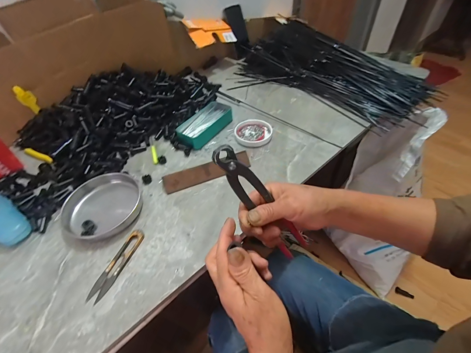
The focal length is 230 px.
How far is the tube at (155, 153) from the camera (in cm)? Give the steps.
Endpoints: (153, 145), (156, 164)
Physical size ~ 4.5 cm
Size in pixels = sqrt((156 - 153)**2 + (164 - 145)**2) = 19 px
Depth = focal length * physical size / size in pixels = 230 * 4.5 / 19 = 54.5 cm
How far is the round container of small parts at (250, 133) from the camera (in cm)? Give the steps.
Endpoints: (234, 133), (272, 133)
Physical size ~ 9.2 cm
Size in pixels = 272 - 234 = 38 px
Depth = focal length * physical size / size in pixels = 230 * 9.2 / 38 = 55.7 cm
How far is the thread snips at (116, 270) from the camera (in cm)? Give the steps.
Endpoints: (139, 230), (87, 302)
Physical size ~ 13.9 cm
Size in pixels = sqrt((139 - 87)**2 + (302 - 230)**2) = 89 px
Depth = focal length * physical size / size in pixels = 230 * 13.9 / 89 = 35.9 cm
